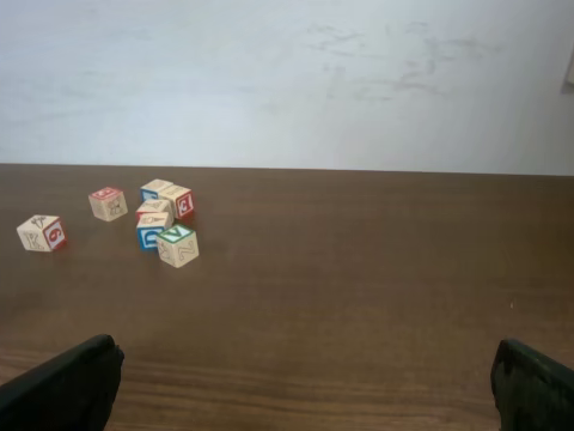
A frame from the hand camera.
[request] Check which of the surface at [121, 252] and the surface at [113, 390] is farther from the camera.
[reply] surface at [121, 252]
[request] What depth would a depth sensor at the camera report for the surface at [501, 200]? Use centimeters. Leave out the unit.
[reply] 52.8
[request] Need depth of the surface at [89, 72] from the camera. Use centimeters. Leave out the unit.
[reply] 58.9
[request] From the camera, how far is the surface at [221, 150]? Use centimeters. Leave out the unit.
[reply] 63.4
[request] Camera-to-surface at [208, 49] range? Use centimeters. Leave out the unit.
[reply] 55.6
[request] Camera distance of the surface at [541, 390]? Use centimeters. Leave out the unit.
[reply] 7.4
